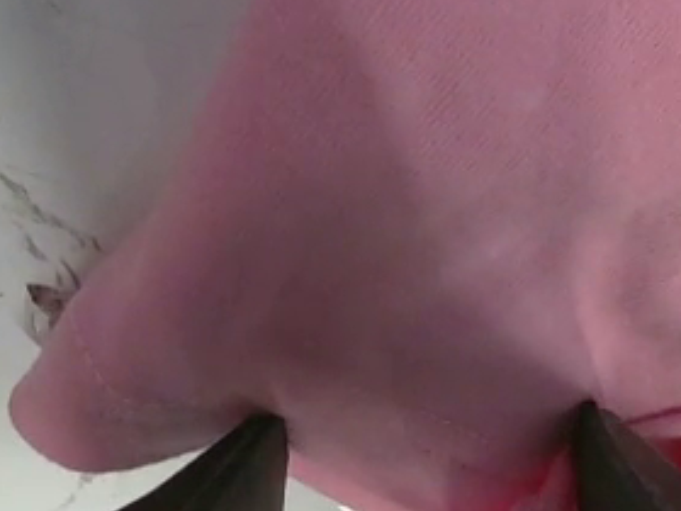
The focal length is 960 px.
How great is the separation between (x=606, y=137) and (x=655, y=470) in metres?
0.040

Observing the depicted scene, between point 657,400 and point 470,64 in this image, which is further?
point 657,400

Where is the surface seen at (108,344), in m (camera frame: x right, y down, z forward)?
(-0.030, 0.012, 0.128)

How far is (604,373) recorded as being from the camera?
133 mm

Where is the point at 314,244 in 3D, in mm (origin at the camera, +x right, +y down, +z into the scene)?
(-3, -1, 119)

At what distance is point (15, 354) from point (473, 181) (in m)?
0.073

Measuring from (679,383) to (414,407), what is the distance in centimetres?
3.8

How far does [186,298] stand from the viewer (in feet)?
0.401

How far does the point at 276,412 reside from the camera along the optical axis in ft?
0.459

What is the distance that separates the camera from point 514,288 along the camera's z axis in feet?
0.399

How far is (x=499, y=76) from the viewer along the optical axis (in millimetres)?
103

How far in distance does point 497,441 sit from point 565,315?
0.027 m

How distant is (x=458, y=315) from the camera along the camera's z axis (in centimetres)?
12.5

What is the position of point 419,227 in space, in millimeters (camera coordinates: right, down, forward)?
(10, -3, 116)

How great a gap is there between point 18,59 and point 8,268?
3.3cm

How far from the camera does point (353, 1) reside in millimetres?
97

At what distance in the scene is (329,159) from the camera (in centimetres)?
11.0

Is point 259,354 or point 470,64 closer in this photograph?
point 470,64

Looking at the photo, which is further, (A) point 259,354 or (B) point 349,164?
(A) point 259,354

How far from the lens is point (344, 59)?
0.102 metres
